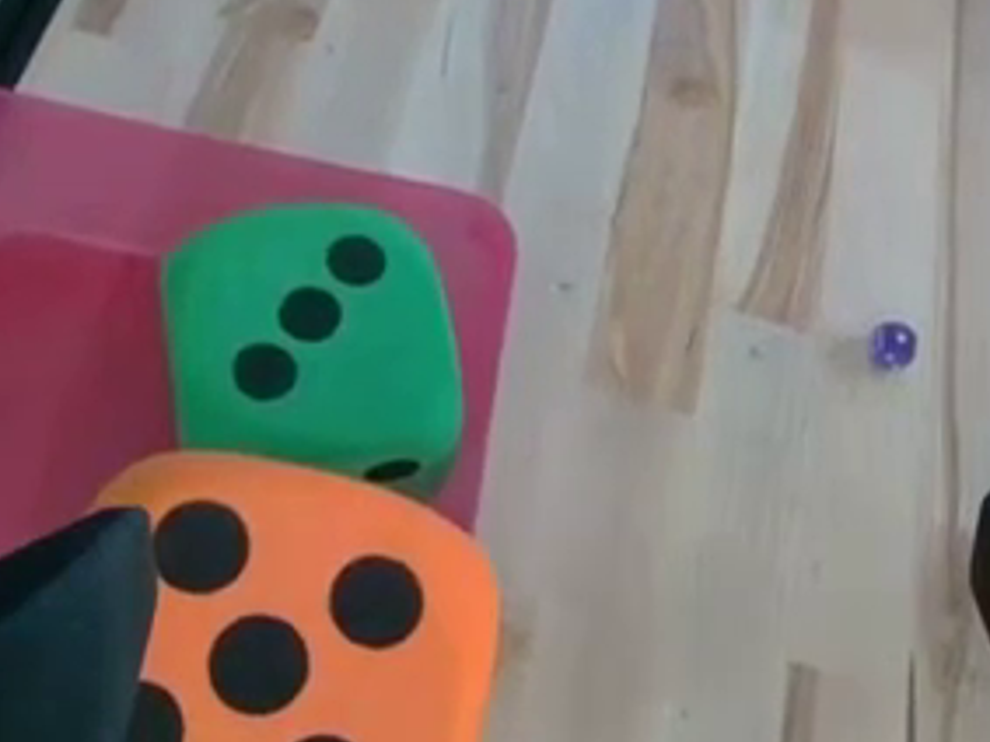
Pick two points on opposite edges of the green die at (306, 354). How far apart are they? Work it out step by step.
True size ~ 7.6 cm
Edges: (173, 367), (451, 342)
Apparent size = sqrt((451 - 173)**2 + (367 - 342)**2) = 279 px
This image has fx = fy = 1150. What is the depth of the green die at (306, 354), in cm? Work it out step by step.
Distance = focal length * true size / apparent size = 1150 * 7.6 / 279 = 31.3 cm
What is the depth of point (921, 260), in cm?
46.5
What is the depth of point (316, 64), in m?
0.451
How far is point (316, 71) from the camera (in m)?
0.450
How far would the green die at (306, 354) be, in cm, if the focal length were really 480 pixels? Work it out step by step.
Distance = focal length * true size / apparent size = 480 * 7.6 / 279 = 13.1 cm
